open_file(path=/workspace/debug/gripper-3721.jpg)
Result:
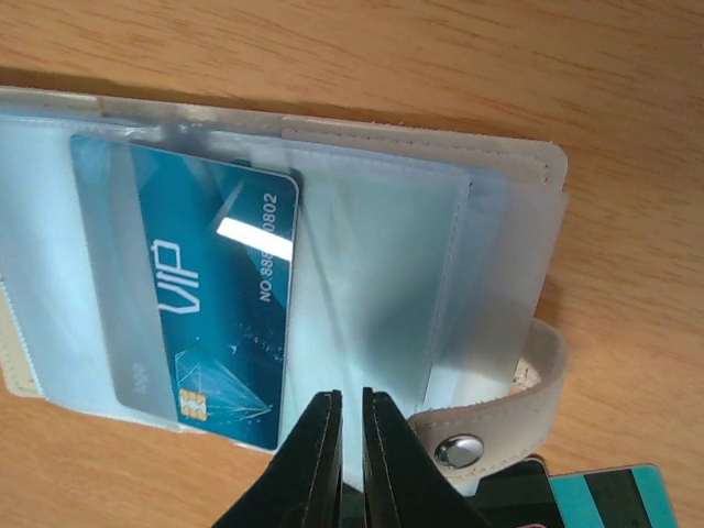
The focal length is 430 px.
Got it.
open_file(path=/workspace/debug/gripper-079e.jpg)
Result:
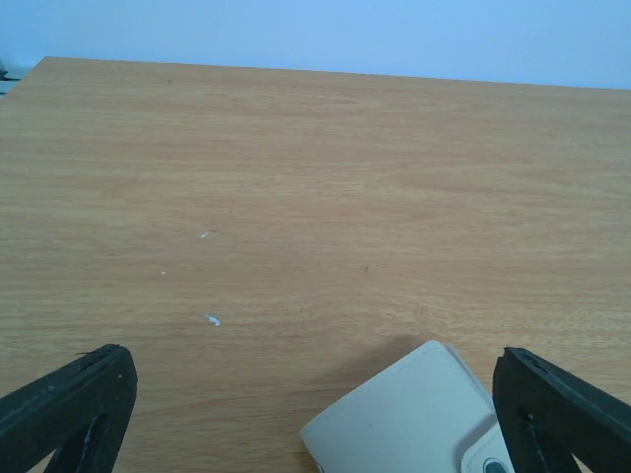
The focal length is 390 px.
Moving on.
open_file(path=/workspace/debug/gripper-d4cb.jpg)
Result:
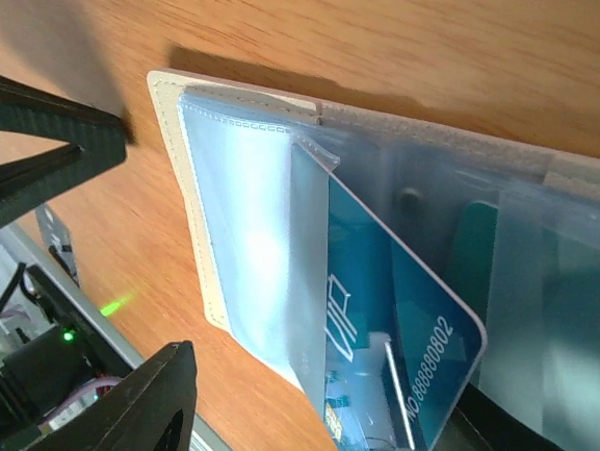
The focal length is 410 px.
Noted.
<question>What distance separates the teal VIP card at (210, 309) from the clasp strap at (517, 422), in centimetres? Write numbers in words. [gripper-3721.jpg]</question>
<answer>Seven centimetres</answer>
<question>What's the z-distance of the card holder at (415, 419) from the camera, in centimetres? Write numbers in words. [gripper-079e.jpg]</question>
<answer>Fifteen centimetres</answer>
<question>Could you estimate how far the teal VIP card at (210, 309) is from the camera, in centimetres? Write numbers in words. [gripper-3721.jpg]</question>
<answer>Ten centimetres</answer>
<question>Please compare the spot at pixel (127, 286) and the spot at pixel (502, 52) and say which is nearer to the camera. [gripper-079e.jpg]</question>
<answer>The spot at pixel (127, 286)</answer>
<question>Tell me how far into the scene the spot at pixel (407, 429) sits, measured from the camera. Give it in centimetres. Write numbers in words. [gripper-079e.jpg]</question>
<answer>Fifteen centimetres</answer>
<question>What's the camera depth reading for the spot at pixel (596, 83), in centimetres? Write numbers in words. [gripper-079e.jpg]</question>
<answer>Forty-six centimetres</answer>
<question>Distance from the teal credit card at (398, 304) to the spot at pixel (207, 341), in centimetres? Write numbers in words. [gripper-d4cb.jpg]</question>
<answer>Fifteen centimetres</answer>
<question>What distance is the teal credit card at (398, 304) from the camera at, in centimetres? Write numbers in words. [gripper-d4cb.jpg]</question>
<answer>Seven centimetres</answer>
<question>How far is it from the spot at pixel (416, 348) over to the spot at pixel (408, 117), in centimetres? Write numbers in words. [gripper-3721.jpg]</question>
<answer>Five centimetres</answer>
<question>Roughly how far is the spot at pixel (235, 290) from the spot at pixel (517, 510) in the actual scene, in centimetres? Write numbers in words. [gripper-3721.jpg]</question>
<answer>Eleven centimetres</answer>
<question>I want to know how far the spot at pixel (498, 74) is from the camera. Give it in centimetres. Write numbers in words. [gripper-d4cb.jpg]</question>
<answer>Six centimetres</answer>
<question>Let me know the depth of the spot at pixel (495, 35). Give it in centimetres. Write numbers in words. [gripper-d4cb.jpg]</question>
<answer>Six centimetres</answer>
